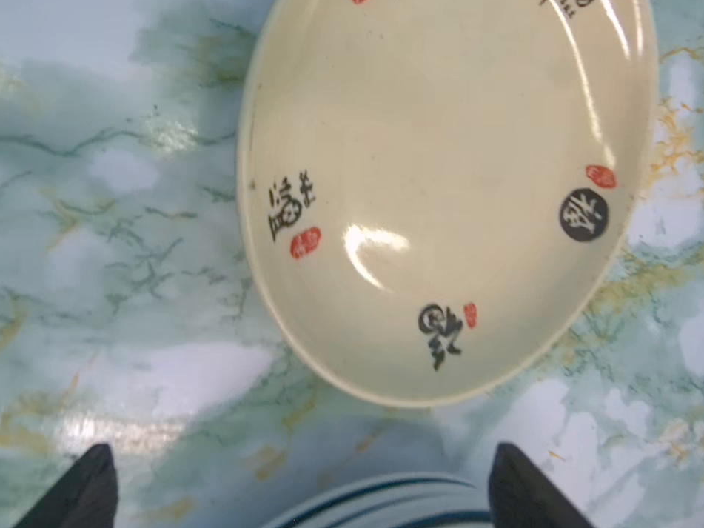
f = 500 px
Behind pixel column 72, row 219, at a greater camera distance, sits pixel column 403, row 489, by 2 in.
